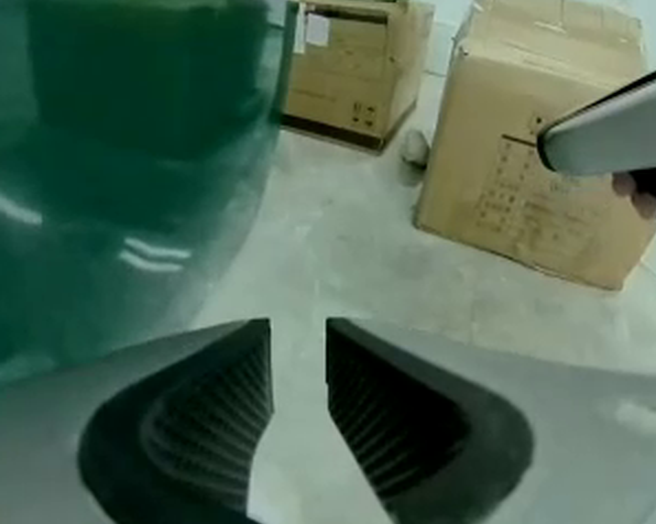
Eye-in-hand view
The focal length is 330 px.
Are the camera and point <573, 38> more than 53 centimetres apart? yes
What's the distance to point <373, 298> from the camera position, in centimetres? I'd estimate 68.5 centimetres.
Point <547, 31> vs point <580, 78>: is the first one nearer the camera? no
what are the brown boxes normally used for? They're normally used for packing, shipping or storing goods.
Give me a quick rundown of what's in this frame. Two gripper fingers with black ribbed pads point in from the bottom edge, over a pale floor. Two brown cardboard boxes stand further back, and a large shiny green surface fills the upper left. On the right, a hand is partly visible by a light grey object with a dark rim.
What's the extra depth of the big cardboard box at <498, 188> beyond point <313, 448>, in centimetres? 21.0 centimetres behind.
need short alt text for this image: Wrist-camera view of an open gripper with ribbed black pads, facing cardboard boxes on a pale floor beside a glossy green surface.
